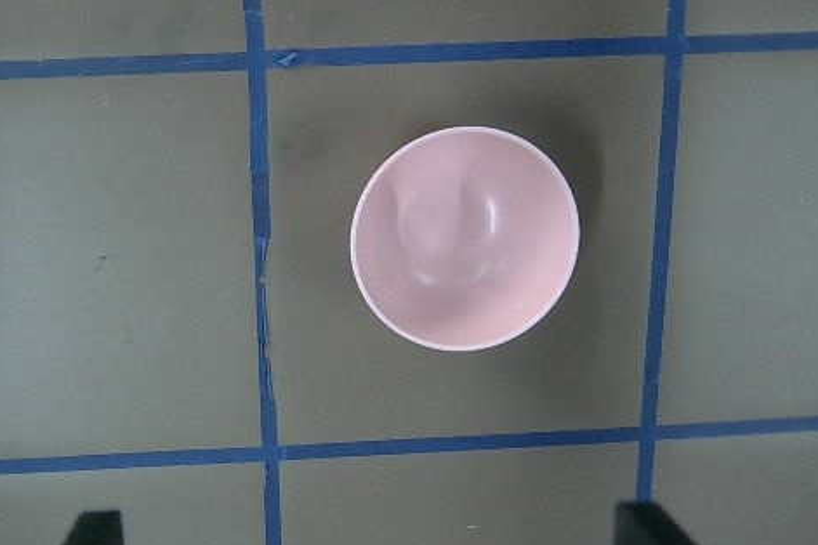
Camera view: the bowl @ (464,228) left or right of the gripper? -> right
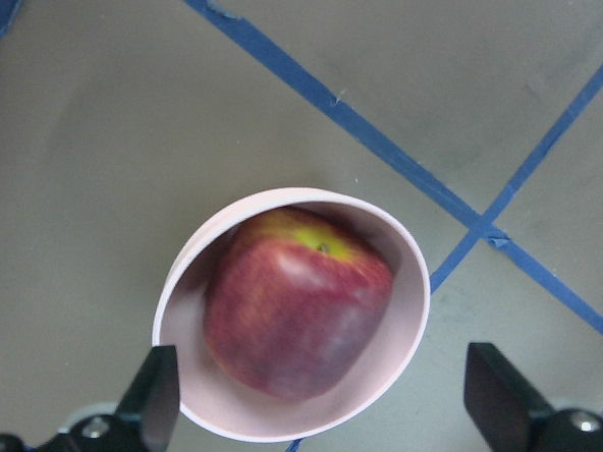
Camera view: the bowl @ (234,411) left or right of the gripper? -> left
